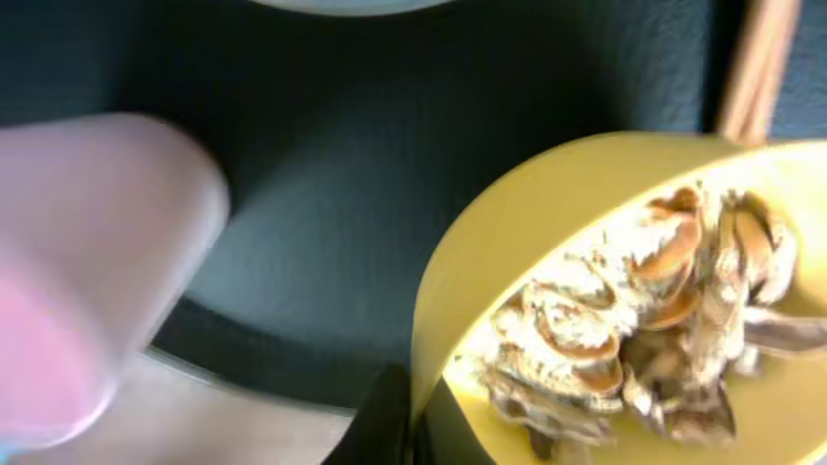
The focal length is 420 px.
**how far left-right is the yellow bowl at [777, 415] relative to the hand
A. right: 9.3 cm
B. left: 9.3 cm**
A.

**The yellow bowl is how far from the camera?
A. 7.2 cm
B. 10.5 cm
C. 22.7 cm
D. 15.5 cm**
B.

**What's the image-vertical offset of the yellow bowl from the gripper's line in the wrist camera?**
down: 1.5 cm

